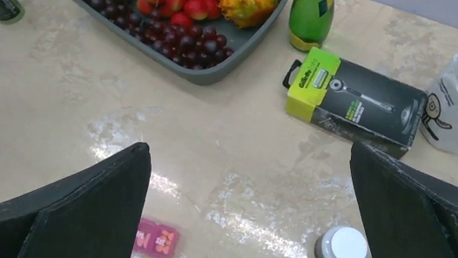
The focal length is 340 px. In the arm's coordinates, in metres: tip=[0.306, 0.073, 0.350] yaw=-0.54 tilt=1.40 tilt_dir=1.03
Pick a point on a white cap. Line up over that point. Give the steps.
White cap: pixel (344, 247)
Going straight down, the gripper lands at: (255, 253)
Gap right in the image ≈ 0.095 m
Gap up in the image ≈ -0.005 m
Image right, in the arm's axes = (cos(yaw), sin(yaw)) = (cos(-0.54), sin(-0.54)) = (0.858, -0.514)
Image up, in the arm's axes = (-sin(yaw), cos(yaw)) = (0.514, 0.858)
Move = gap right × image right + gap up × image up = 0.095 × (0.858, -0.514) + (-0.005) × (0.514, 0.858) = (0.079, -0.053) m
Target = tip + move = (0.306, 0.073) + (0.079, -0.053) = (0.385, 0.020) m
Length of the move = √(0.079² + (-0.053)²) = 0.095 m
Lined up before moving (within 0.02 m)? 0.095 ≥ 0.02, so no
